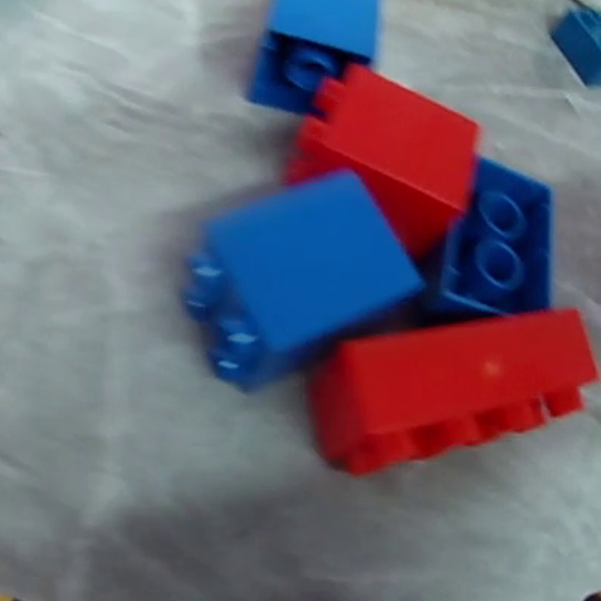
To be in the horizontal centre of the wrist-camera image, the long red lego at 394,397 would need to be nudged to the left.
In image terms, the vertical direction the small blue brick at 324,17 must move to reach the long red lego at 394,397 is down.
